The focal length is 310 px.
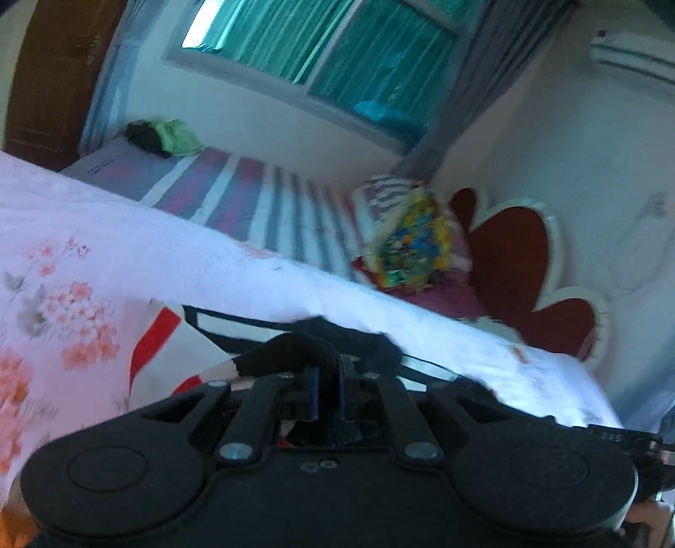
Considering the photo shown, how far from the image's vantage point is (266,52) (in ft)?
4.618

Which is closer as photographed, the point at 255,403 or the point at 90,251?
the point at 255,403

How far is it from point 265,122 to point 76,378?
171.8 cm

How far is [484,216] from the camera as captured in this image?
1.661 metres

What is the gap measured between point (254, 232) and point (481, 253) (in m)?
1.241

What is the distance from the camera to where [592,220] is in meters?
1.054

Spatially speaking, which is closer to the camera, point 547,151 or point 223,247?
point 223,247

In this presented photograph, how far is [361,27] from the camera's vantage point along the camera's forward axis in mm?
1381

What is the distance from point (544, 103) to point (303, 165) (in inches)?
65.17

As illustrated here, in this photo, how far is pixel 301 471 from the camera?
0.179 ft

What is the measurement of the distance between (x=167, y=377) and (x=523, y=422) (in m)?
0.243

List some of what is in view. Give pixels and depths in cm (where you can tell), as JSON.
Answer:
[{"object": "striped mattress", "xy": [236, 197], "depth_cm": 119.3}, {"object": "red scalloped headboard", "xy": [518, 261], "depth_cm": 136.5}, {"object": "black hem", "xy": [294, 353]}, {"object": "floral sheet", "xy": [63, 295], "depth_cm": 22.6}, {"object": "colourful pillow", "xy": [414, 244], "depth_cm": 134.0}]

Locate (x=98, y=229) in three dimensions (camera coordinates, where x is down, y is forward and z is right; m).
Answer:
(-0.074, 0.315, -0.296)

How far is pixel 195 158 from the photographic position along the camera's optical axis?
1.308 meters

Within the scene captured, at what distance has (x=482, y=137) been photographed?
177.5cm

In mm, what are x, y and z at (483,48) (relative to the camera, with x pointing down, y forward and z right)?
(-1479, 1332, 944)

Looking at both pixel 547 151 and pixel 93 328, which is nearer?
pixel 93 328

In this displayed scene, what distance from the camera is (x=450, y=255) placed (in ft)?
4.472
